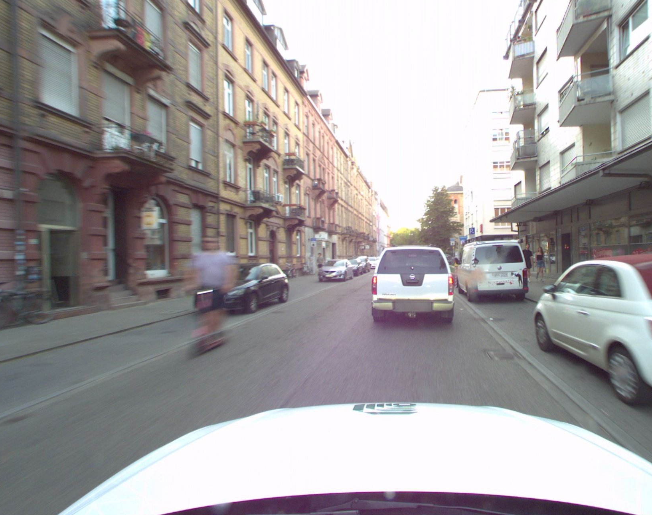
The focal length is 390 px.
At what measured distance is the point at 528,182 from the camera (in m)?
21.4

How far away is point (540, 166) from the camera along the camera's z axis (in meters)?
18.8

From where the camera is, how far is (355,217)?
6167cm

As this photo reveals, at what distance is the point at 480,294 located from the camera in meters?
11.7

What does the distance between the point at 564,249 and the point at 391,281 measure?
44.9 feet

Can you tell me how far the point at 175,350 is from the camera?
738 cm

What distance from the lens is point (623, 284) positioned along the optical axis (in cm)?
378

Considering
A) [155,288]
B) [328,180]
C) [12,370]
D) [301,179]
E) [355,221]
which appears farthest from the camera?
[355,221]

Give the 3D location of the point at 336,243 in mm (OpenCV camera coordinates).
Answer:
(1679, -1693, 46190)

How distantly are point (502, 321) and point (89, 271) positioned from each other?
11403 mm

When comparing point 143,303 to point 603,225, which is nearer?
point 143,303

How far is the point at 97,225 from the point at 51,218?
1461 millimetres

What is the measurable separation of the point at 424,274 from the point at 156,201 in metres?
11.9

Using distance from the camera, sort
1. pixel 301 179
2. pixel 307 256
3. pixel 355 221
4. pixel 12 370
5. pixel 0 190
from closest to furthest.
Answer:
pixel 12 370, pixel 0 190, pixel 301 179, pixel 307 256, pixel 355 221

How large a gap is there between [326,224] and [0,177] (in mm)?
32428

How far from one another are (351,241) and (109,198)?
44.0 metres

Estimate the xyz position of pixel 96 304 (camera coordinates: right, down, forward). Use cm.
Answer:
(-641, 132, 1217)

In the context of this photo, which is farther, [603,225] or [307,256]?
[307,256]

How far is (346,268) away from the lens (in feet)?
83.9

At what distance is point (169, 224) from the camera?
15.8 metres

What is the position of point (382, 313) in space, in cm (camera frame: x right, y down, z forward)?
(131, 123, 853)

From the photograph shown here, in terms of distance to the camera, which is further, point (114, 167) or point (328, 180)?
point (328, 180)

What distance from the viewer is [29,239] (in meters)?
10.5
